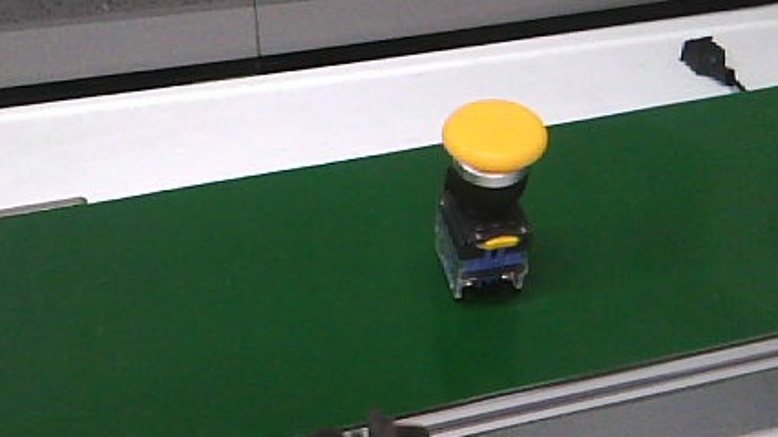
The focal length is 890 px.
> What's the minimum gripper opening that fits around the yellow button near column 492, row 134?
3.6 cm.
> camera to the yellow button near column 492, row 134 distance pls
31.2 cm.
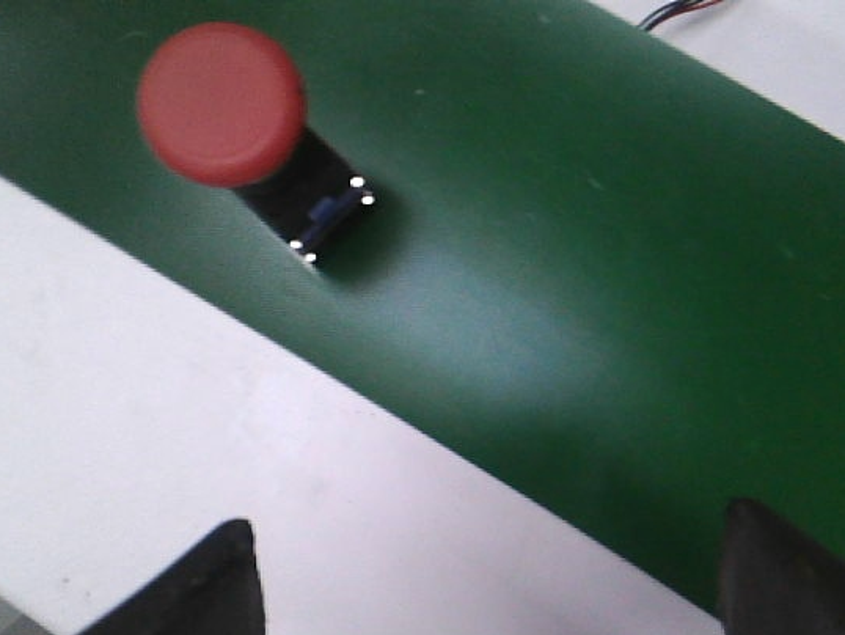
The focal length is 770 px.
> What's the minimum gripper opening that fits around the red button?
3.2 cm.
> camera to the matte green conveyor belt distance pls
24.5 cm.
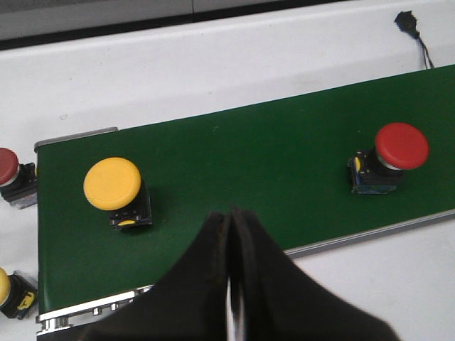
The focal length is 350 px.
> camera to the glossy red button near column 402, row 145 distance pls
26.8 cm.
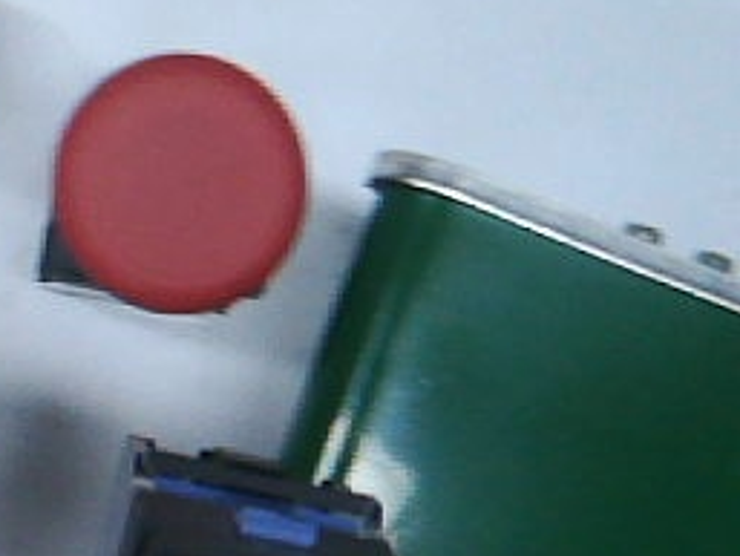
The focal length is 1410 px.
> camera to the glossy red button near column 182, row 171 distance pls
20.6 cm.
